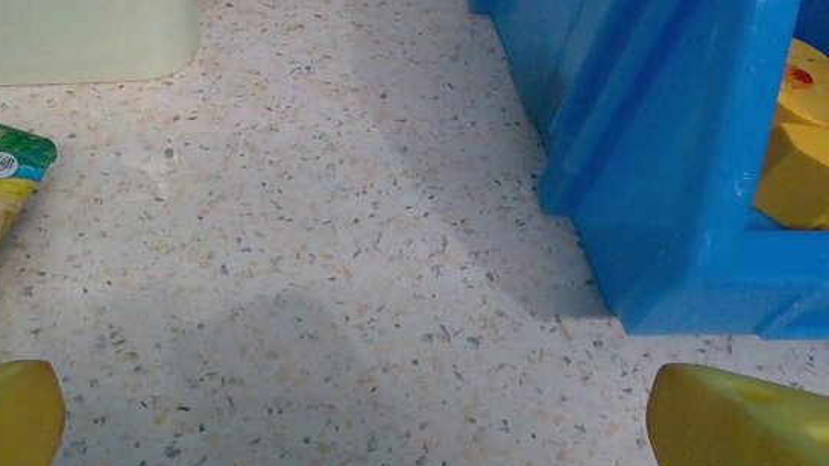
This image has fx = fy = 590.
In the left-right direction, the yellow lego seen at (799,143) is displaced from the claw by 16.1 centimeters to the right.
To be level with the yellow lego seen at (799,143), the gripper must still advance 13.0 centimeters.
